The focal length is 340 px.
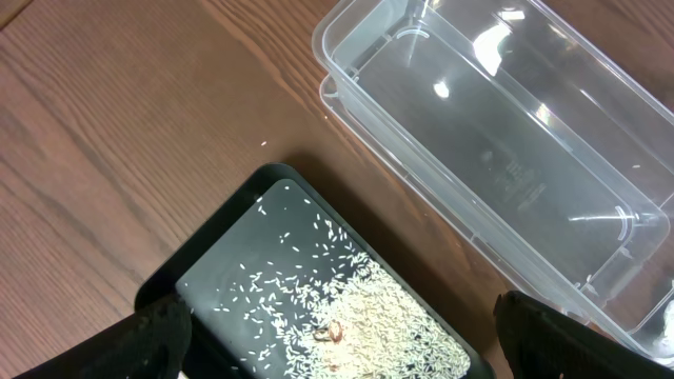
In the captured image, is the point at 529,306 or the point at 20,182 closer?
the point at 529,306

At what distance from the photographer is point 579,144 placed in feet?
1.054

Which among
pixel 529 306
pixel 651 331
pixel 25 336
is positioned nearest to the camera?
pixel 529 306

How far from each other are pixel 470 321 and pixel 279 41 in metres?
0.328

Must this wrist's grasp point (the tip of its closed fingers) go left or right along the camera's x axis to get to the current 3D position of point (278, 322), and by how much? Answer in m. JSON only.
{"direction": "left", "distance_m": 0.055}

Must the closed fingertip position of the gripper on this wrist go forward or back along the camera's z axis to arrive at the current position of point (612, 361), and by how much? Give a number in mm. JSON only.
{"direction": "back", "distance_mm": 37}

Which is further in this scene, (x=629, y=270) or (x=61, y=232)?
(x=61, y=232)

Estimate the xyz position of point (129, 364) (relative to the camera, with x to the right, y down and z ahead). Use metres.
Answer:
(-0.043, 0.036, 0.070)

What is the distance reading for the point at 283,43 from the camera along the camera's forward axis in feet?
1.131

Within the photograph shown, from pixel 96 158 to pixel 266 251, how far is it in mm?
201

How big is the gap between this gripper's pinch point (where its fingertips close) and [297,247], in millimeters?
231

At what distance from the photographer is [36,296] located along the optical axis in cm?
33.6

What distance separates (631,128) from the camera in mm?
320

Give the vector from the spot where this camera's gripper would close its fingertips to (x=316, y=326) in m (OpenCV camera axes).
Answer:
(-0.020, 0.093, 0.220)

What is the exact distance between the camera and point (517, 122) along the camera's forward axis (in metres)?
0.326

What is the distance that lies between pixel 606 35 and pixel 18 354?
2.141 feet

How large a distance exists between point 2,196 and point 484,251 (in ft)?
1.585

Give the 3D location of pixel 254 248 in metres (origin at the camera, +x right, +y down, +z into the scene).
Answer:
(-0.080, 0.056, 0.324)

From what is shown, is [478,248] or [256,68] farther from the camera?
[256,68]

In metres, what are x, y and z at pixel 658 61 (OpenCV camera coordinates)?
(0.307, -0.124, 0.325)

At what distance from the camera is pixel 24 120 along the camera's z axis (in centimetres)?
35.1

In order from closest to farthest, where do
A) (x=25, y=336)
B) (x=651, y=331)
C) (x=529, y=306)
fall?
(x=529, y=306) → (x=651, y=331) → (x=25, y=336)

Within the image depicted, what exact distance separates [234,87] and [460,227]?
0.856 ft

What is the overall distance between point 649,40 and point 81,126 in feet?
1.869

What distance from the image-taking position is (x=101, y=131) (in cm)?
34.6

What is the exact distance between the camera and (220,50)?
347mm

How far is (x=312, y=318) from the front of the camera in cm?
31.6
